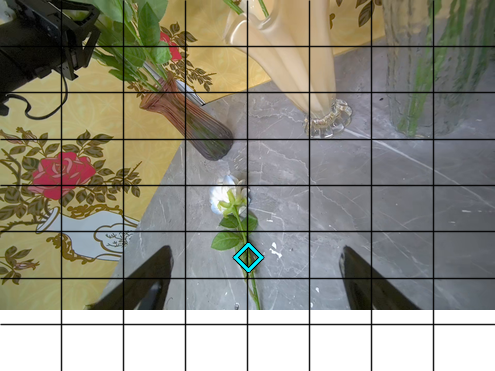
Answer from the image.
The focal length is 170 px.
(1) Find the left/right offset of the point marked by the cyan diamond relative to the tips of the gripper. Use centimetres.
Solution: left: 0.8 cm
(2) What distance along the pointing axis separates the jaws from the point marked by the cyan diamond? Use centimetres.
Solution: around 11.9 cm
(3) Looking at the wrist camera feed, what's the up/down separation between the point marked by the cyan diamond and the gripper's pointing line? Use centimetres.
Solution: down: 17.2 cm
